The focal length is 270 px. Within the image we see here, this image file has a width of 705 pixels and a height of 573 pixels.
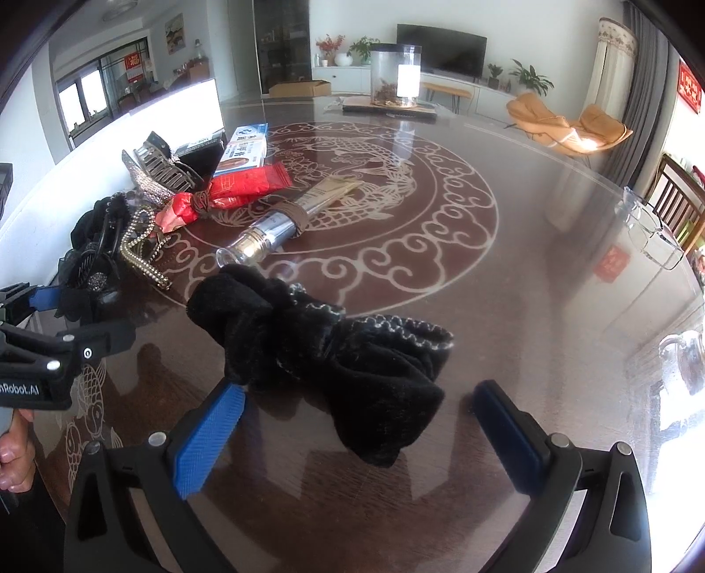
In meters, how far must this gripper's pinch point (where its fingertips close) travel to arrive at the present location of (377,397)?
0.053

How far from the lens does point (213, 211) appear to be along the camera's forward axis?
7.49 inches

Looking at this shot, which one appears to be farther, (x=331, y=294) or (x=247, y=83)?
(x=247, y=83)

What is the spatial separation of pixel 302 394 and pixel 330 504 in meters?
0.049

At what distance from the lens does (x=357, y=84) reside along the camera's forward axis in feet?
7.022

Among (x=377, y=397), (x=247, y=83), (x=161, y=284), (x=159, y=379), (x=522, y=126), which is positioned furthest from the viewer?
(x=247, y=83)

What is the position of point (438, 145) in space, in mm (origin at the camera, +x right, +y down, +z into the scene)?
(96, -188, 274)

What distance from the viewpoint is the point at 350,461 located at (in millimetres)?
93

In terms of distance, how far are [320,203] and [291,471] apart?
0.509 ft

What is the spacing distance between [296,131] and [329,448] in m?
0.356

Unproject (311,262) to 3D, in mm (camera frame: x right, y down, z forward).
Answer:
(-27, -23, 155)

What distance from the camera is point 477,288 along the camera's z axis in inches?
5.69

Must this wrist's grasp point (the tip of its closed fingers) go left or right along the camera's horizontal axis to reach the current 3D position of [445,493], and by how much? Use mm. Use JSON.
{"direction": "right", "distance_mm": 34}

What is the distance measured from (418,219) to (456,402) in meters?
0.126

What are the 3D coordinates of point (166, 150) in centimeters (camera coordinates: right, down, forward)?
(-18.0, -14.3, 17.7)

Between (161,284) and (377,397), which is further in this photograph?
(161,284)

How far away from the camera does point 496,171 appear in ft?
0.792

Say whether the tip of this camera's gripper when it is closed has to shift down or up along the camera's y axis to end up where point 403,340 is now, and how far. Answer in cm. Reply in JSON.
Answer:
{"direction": "up", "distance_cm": 2.4}

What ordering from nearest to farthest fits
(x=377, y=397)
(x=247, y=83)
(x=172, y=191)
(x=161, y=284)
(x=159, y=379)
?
(x=377, y=397)
(x=159, y=379)
(x=161, y=284)
(x=172, y=191)
(x=247, y=83)

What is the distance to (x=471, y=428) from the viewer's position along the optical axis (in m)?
0.100

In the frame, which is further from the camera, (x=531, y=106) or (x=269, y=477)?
(x=531, y=106)

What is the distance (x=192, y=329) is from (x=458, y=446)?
142 mm

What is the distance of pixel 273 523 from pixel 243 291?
0.093 m

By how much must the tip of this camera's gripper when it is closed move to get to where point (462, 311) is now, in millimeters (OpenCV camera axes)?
(54, -32, 6)

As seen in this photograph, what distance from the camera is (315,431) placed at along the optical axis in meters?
0.100

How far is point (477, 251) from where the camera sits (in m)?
0.162

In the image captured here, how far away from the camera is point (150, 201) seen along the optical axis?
0.172 meters
